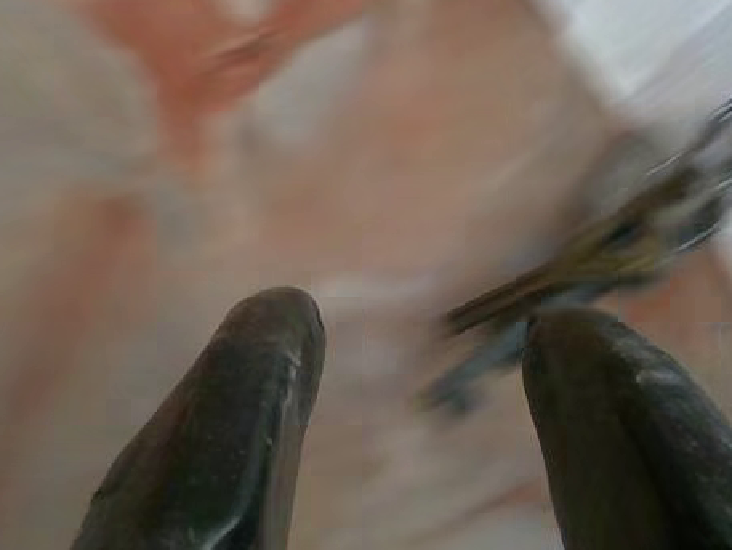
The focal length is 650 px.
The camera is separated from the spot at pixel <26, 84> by 15.5 centimeters.
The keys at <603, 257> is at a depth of 15.7 centimeters.
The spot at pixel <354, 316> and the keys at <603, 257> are 6.3 centimeters apart.
